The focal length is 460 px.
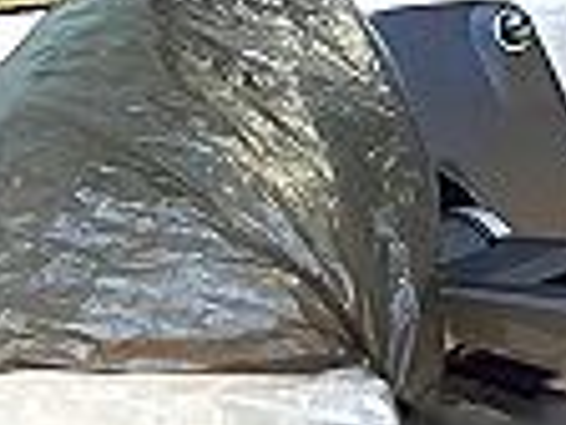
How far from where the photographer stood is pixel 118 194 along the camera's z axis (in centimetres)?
13.4

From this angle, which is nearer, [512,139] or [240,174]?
[240,174]

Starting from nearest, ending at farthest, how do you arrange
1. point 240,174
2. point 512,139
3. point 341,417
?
1. point 341,417
2. point 240,174
3. point 512,139

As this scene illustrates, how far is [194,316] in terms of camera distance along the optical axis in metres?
0.118

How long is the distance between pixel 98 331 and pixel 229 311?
0.034 metres

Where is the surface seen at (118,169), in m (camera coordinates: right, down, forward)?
(-0.049, -0.013, 0.137)

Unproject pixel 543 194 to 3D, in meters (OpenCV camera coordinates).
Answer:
(0.305, -0.021, 0.534)

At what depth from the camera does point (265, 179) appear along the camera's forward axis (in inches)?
5.31

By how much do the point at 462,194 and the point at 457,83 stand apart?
0.158 meters

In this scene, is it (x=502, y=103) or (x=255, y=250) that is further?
(x=502, y=103)

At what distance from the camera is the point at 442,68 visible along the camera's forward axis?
527mm

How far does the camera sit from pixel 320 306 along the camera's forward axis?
0.120 metres

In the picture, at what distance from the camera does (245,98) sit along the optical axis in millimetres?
154

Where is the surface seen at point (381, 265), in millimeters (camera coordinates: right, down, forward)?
(28, 15, 132)

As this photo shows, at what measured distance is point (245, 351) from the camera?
11.5 cm

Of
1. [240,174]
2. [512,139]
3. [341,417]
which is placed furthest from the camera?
[512,139]

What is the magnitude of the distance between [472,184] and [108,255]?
436mm

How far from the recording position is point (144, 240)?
12.7 centimetres

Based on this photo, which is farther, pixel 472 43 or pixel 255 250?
pixel 472 43

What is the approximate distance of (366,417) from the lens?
0.106 m

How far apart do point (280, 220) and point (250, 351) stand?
1.42 inches

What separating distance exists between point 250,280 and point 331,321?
0.023 metres
